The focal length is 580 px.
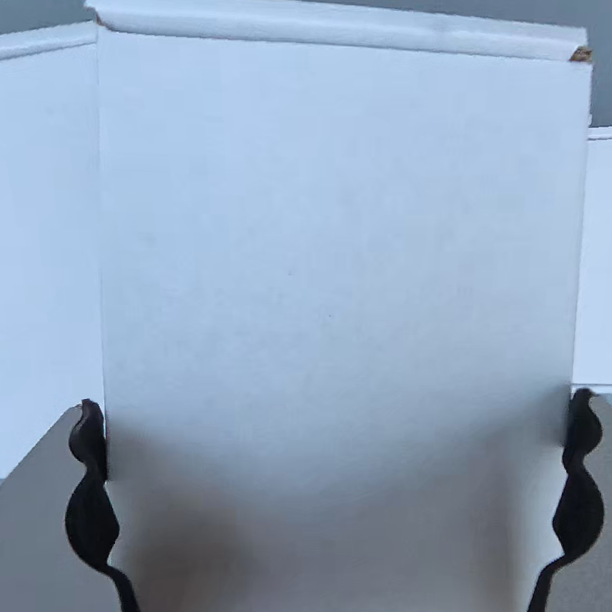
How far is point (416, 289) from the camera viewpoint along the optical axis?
0.426 ft

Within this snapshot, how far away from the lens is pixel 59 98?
0.207m

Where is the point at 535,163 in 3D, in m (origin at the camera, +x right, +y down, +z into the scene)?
(0.050, -0.029, 0.133)

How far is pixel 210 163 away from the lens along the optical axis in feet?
0.423

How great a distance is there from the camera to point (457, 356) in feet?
0.425

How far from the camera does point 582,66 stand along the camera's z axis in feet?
0.441

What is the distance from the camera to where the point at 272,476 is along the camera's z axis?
12.7 centimetres

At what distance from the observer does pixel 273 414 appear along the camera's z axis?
12.8 centimetres

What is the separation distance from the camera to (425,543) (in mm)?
127

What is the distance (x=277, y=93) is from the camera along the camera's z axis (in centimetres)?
13.0
